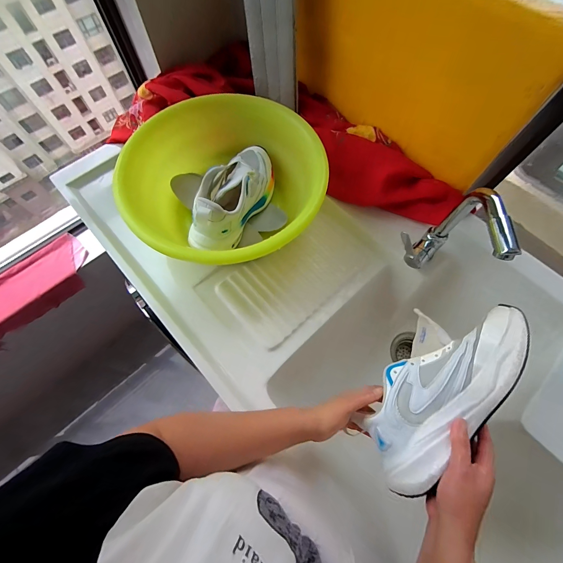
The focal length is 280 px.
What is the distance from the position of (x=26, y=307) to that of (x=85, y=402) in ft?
3.091

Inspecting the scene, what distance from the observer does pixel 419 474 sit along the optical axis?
1.188 ft

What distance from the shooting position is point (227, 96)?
60.5 centimetres

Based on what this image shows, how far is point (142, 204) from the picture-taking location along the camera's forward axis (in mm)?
555

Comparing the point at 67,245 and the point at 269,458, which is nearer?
the point at 269,458

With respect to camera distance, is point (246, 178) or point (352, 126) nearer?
point (246, 178)

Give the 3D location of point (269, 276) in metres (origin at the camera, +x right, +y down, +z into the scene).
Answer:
(-0.027, -0.011, 0.599)

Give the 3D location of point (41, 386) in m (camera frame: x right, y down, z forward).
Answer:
(-1.172, 0.508, 1.386)

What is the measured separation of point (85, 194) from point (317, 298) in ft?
2.034

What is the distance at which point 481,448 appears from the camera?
37.6 cm

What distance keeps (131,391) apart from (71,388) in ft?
3.278

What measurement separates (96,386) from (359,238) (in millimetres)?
1722

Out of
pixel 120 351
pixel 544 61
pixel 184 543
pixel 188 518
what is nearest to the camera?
pixel 184 543

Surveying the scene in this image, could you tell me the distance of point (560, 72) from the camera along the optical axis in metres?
0.375

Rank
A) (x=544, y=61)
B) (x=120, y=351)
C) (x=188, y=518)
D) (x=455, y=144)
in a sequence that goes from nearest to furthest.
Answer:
(x=188, y=518), (x=544, y=61), (x=455, y=144), (x=120, y=351)

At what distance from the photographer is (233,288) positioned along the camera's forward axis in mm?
594

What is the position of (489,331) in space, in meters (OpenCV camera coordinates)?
(0.273, 0.065, 0.376)

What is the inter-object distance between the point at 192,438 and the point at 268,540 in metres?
0.154

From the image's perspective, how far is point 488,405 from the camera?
35.6 cm

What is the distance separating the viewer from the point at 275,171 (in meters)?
0.656

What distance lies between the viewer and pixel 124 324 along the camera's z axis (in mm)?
1601

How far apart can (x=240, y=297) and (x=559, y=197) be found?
1306mm

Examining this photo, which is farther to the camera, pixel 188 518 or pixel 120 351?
pixel 120 351
